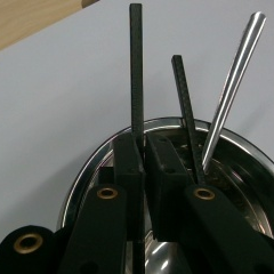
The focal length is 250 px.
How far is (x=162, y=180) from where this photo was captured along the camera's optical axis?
7.8cm

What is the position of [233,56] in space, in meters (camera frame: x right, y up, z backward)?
(0.100, 0.084, -0.265)

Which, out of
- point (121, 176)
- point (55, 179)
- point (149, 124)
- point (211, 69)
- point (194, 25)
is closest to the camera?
point (121, 176)

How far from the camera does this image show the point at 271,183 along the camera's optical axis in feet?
0.517

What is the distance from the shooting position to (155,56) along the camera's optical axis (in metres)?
0.247

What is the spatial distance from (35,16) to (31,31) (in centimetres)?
2.3

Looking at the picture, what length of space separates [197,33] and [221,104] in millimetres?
147

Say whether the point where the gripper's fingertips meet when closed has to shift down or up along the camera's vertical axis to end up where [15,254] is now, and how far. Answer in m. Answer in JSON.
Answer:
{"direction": "down", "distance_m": 0.018}

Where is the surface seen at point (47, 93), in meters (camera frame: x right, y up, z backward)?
(-0.078, 0.038, -0.209)

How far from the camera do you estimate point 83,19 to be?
0.252 meters

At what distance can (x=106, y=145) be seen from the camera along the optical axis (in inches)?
5.31

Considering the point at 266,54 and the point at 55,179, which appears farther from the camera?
the point at 266,54

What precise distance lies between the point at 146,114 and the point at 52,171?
0.092 meters

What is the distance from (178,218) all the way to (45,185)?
126 millimetres

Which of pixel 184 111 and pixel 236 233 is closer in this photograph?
pixel 236 233

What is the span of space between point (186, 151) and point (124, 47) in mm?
138

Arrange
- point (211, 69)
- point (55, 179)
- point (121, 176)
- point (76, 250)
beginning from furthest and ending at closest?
1. point (211, 69)
2. point (55, 179)
3. point (121, 176)
4. point (76, 250)

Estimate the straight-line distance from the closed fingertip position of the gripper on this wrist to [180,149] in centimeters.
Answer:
5.0

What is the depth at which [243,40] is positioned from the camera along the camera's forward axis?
0.151 meters

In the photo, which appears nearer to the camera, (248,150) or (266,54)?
(248,150)

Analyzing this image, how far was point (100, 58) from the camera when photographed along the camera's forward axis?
234mm

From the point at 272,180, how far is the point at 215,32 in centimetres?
18.4

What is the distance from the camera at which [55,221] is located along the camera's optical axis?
0.547 feet

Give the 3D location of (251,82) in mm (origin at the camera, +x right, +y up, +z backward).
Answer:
(113, 54, -255)

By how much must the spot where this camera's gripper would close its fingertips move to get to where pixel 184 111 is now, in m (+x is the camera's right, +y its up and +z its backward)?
(0.029, 0.024, -0.044)

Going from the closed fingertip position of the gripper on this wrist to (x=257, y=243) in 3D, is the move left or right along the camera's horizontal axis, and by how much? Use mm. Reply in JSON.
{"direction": "right", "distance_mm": 26}

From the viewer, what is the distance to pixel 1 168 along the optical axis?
6.90 inches
